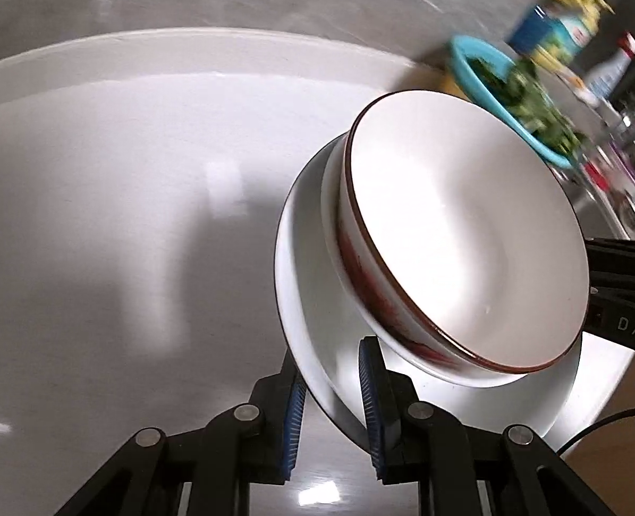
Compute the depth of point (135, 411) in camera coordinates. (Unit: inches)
The depth is 7.8 in.
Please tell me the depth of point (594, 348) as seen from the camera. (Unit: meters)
The depth is 0.421 m.
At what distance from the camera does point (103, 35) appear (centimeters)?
Estimated at 28.6 cm.
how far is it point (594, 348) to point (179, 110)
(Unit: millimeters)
Just about 751 mm.
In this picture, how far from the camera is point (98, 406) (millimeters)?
Its depth is about 187 mm.
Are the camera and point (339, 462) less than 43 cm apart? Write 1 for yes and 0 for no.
1
